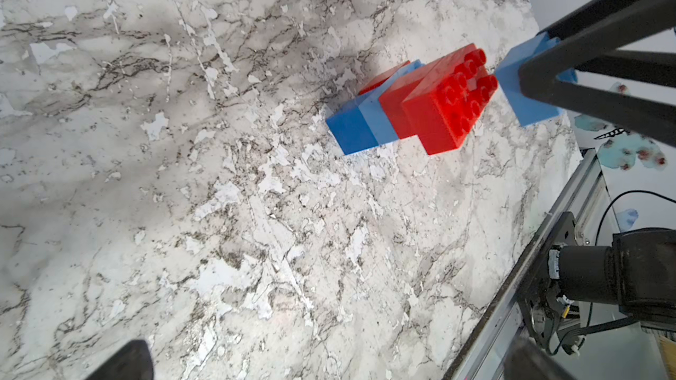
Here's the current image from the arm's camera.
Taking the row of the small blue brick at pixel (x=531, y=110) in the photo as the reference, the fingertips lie below it.
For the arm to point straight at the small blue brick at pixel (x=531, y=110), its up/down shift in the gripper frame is 2.8 cm up.
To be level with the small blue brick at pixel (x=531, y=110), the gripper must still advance 9.4 cm.
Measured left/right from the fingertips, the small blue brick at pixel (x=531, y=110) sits 9.8 cm right.
